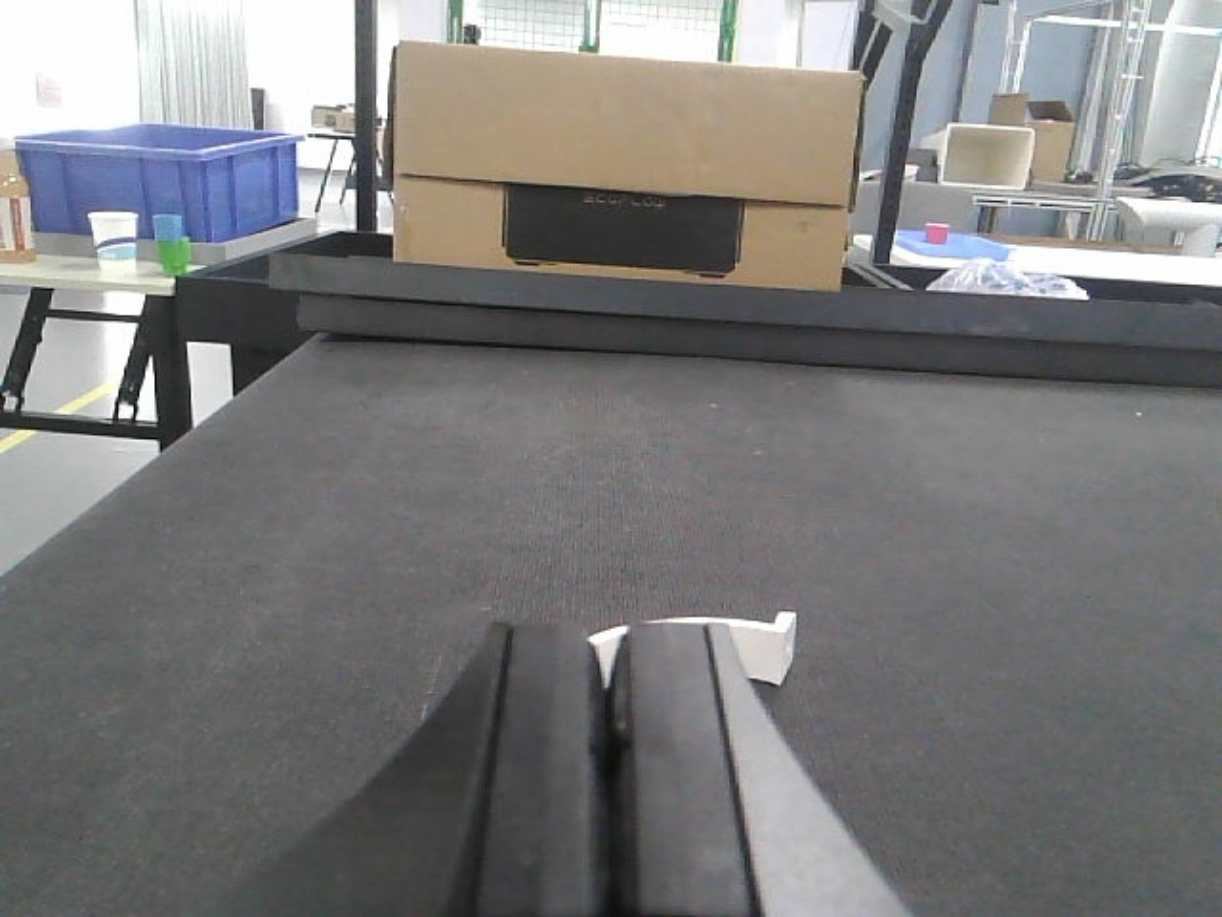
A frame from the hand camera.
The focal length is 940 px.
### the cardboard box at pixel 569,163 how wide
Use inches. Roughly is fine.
The width of the cardboard box at pixel 569,163 is 8 inches.

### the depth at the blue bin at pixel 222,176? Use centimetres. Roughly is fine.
Seen from the camera, the blue bin at pixel 222,176 lies at a depth of 157 centimetres.

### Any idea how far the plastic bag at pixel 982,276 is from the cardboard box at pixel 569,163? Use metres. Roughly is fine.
The real-world distance between the plastic bag at pixel 982,276 and the cardboard box at pixel 569,163 is approximately 1.11 metres.

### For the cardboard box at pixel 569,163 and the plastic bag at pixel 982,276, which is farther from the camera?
For the cardboard box at pixel 569,163 versus the plastic bag at pixel 982,276, the deeper object is the plastic bag.

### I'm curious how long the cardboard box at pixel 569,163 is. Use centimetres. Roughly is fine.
The true length of the cardboard box at pixel 569,163, not its pixel size, is 46 centimetres.

